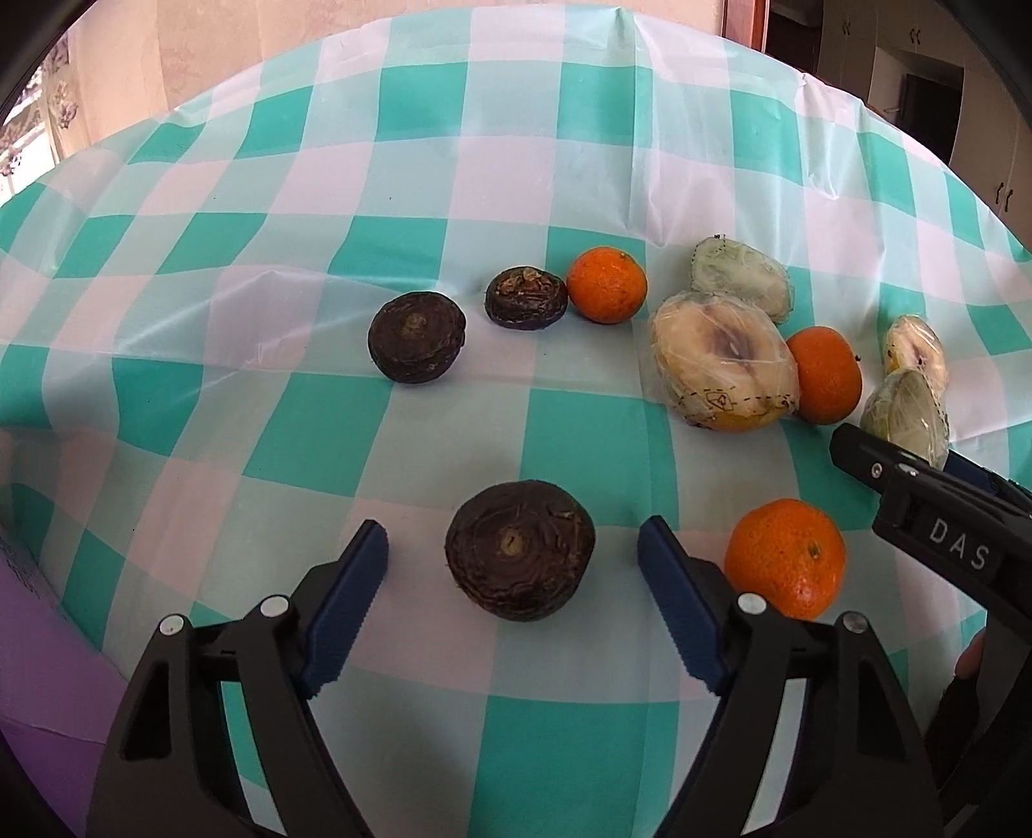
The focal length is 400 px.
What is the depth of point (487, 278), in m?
0.20
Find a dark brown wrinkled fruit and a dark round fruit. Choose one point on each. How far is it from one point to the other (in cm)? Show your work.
Dark brown wrinkled fruit: pixel (521, 542), depth ≈ 10.0 cm
Dark round fruit: pixel (417, 332), depth ≈ 15.2 cm
Offset in the image plane ≈ 7.8 cm
Depth offset = 15.2 - 10.0 = 5.2 cm
Distance = √(offset in the image plane² + depth offset²) = √(7.8² + 5.2²) = 9.4 cm
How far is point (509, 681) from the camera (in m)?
0.10
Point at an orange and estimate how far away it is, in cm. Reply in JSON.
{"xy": [607, 286], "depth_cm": 16.6}
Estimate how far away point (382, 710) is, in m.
0.09
